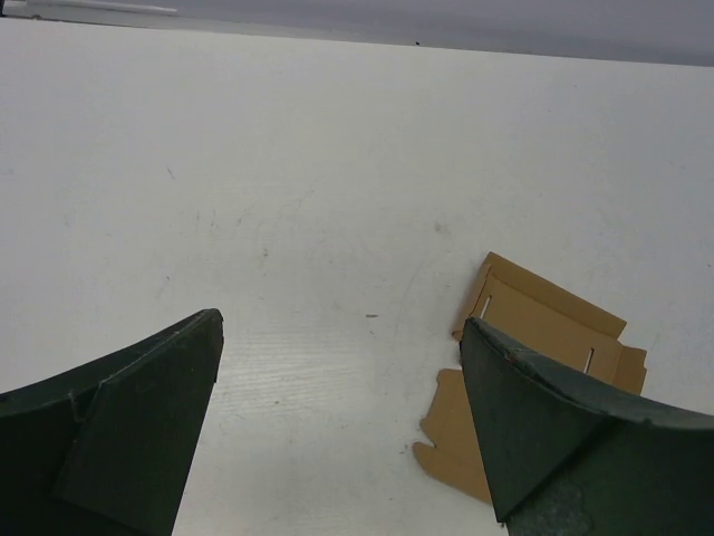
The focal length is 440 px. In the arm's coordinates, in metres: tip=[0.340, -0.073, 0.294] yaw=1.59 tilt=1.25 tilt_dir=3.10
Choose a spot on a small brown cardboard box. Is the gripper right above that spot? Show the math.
Small brown cardboard box: pixel (521, 304)
Going straight down, the gripper lands at: (298, 395)
Error right in the image: about 0.234 m
Error up in the image: about 0.101 m
Image right, in the arm's axes = (cos(yaw), sin(yaw)) = (cos(1.59), sin(1.59)) = (-0.019, 1.000)
Image up, in the arm's axes = (-sin(yaw), cos(yaw)) = (-1.000, -0.019)
Move = error right * image right + error up * image up = 0.234 * (-0.019, 1.000) + 0.101 * (-1.000, -0.019) = (-0.105, 0.232) m
New position = tip + move = (0.340, -0.073) + (-0.105, 0.232) = (0.235, 0.159) m
Length of the move = sqrt((-0.105)^2 + 0.232^2) = 0.255 m
Lined up (within 0.02 m)? 0.255 >= 0.02, so no
